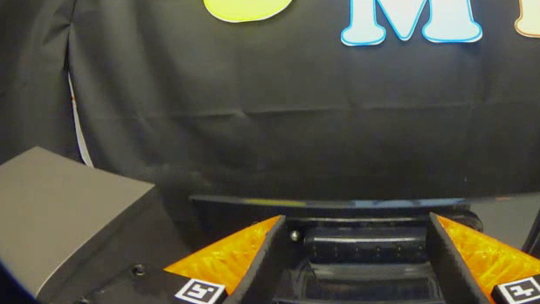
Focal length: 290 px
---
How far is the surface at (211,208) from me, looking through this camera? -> About 25.7 cm from the camera.
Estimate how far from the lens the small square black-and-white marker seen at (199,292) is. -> Estimated at 8.3 cm.
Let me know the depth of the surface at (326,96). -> Around 69.3 cm.
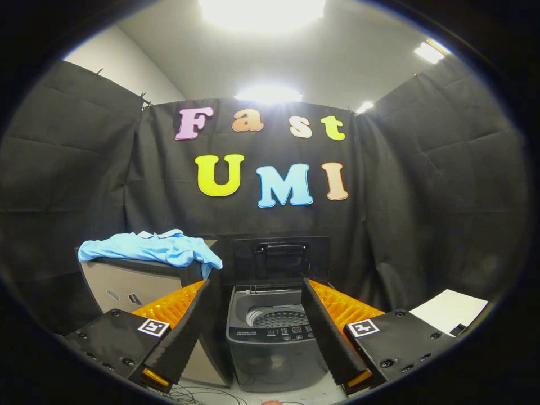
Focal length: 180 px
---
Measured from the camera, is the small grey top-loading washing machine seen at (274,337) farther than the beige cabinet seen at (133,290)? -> Yes
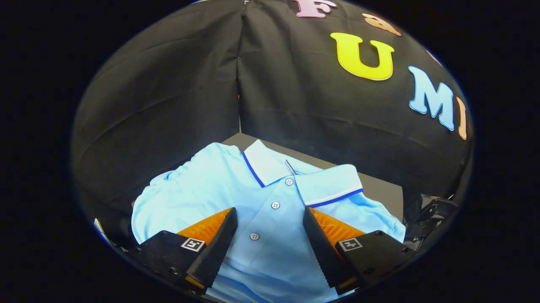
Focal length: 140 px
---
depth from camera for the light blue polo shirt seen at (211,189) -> 17.2 cm.
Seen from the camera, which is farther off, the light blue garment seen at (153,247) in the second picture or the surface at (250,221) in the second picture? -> The more distant is the surface at (250,221) in the second picture.
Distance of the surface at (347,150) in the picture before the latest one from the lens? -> Roughly 126.0 cm from the viewpoint.
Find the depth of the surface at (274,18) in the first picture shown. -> The camera is 66.3 cm from the surface at (274,18) in the first picture shown.
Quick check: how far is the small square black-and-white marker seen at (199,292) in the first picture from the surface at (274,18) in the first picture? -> I'd say 72.6 cm.
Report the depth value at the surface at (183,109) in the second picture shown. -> About 112.6 cm from the camera.
